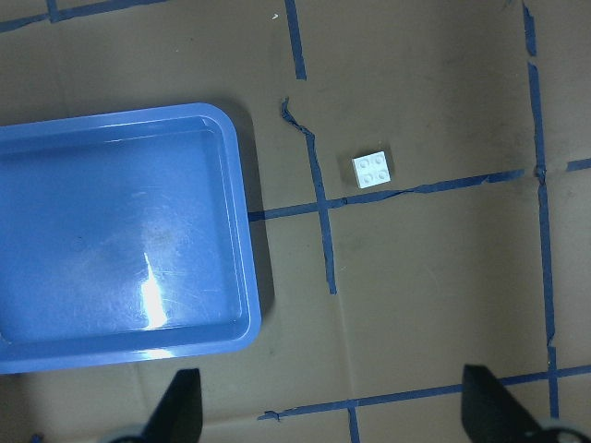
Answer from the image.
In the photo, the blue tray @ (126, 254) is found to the left of the gripper.
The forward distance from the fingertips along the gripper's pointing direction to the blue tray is thirty-two centimetres.
